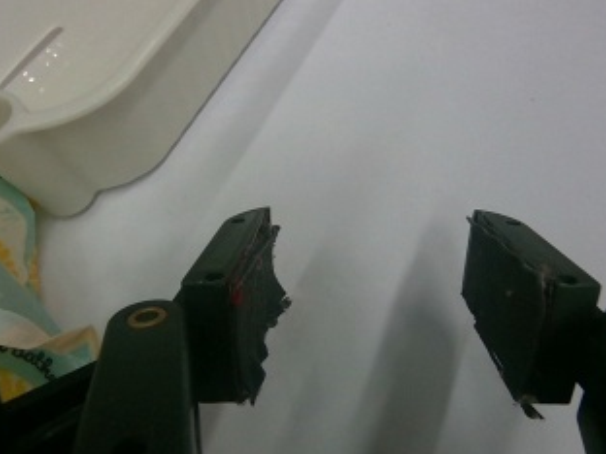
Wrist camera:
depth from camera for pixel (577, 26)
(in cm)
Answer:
16
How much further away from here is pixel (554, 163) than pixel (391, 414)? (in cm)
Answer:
3
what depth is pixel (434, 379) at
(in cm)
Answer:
11
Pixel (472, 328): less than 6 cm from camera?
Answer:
no
